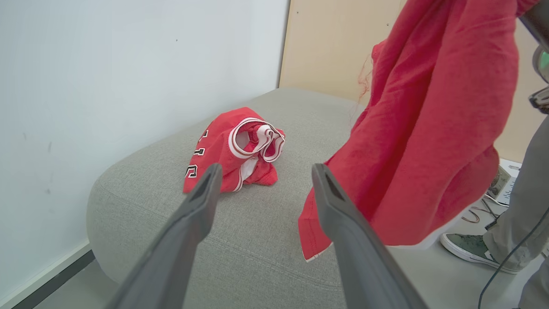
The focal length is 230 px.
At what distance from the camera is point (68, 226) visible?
49.9 cm

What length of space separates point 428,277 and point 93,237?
0.987m

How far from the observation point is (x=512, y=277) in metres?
0.793

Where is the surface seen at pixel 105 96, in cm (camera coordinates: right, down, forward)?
(-39.3, -13.7, 51.0)

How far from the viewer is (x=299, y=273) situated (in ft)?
1.023

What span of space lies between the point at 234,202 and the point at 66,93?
415 millimetres

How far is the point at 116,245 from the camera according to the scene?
0.384 m

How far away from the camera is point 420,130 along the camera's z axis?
0.152m

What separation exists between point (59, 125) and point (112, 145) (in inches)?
5.15

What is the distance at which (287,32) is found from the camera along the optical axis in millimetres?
1325

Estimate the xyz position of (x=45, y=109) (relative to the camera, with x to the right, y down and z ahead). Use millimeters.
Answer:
(-441, -88, 406)

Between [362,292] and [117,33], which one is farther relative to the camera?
[117,33]

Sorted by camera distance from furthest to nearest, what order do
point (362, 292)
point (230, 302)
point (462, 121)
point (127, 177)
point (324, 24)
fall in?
1. point (324, 24)
2. point (127, 177)
3. point (230, 302)
4. point (462, 121)
5. point (362, 292)

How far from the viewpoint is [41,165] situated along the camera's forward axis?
0.421m

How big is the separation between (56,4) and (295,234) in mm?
583

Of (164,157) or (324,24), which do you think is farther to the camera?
(324,24)

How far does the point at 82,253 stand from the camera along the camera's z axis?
0.536m

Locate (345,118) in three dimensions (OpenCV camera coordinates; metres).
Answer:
(0.259, -0.129, 0.835)

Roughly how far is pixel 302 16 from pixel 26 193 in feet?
4.476

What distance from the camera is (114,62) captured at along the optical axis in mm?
509

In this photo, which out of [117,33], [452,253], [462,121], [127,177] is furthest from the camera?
[452,253]

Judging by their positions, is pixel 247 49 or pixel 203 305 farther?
pixel 247 49

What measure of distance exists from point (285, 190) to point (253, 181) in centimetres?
6.1
